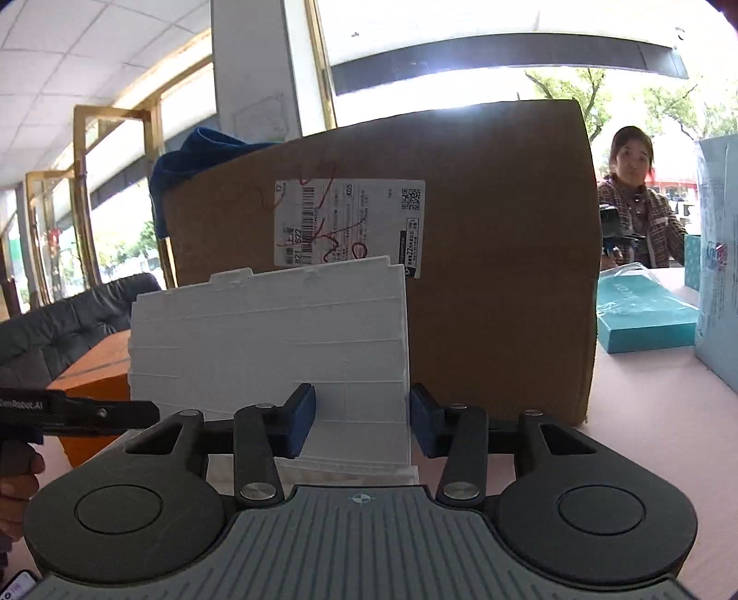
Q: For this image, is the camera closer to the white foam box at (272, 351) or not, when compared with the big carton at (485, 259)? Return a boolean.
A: True
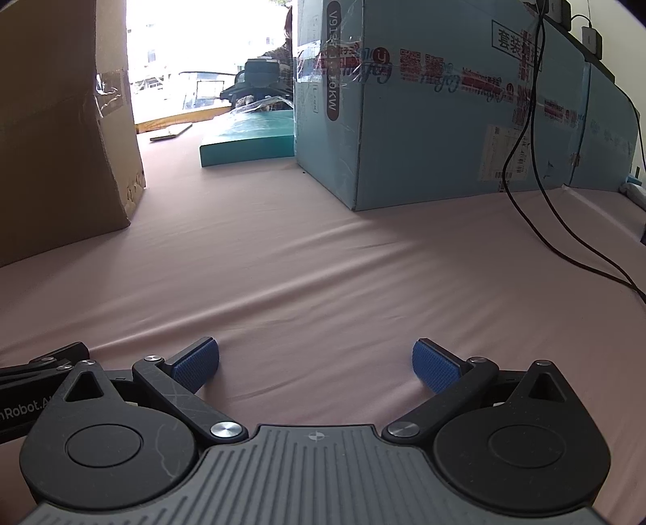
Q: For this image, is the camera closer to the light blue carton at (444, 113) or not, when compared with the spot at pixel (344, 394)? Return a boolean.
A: False
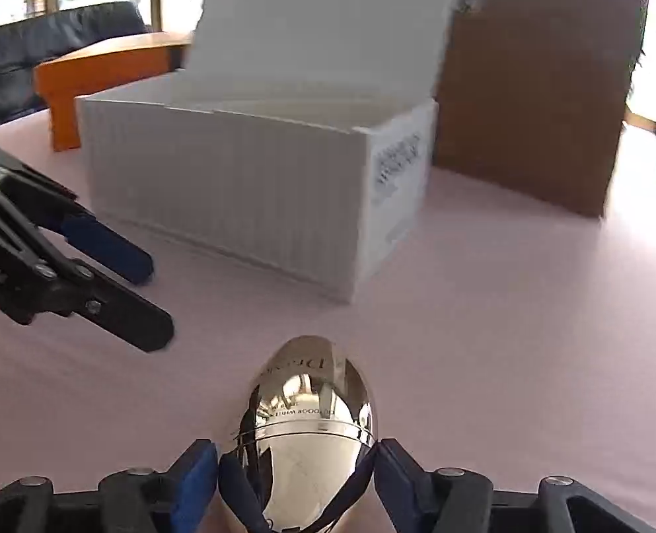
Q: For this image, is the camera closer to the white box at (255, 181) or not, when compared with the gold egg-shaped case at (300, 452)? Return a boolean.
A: False
